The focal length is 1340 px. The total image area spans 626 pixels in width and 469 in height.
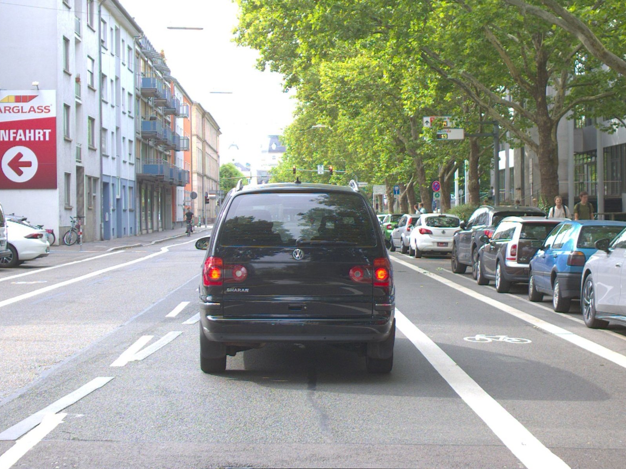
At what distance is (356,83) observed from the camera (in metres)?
60.6

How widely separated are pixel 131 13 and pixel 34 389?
210 ft

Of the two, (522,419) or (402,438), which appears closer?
(402,438)

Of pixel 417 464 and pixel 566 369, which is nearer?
pixel 417 464

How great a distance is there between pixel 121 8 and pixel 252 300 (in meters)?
62.0

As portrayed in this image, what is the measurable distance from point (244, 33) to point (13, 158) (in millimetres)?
11872

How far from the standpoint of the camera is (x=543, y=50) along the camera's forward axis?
47301mm

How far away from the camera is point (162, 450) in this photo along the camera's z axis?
27.1ft

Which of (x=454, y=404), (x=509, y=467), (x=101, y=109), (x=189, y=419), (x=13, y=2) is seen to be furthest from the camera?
(x=101, y=109)

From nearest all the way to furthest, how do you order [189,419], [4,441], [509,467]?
1. [509,467]
2. [4,441]
3. [189,419]

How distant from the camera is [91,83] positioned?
60.9 meters

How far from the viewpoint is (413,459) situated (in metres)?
8.12

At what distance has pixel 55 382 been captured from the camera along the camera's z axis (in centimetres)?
1160

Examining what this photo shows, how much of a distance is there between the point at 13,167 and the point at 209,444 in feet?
157

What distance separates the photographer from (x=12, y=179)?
2155 inches

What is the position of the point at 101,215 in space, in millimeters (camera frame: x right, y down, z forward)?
(-9936, -878, 62828)

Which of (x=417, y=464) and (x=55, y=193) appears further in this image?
(x=55, y=193)

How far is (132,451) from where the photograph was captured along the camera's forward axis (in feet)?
26.9

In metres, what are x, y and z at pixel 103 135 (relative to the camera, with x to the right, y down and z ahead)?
(-10.21, -4.82, 65.32)

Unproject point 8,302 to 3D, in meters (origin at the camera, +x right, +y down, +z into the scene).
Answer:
(-5.02, 1.11, 22.04)

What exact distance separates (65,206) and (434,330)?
39927 millimetres

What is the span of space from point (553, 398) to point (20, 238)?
87.1 feet

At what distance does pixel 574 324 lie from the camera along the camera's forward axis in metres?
18.1
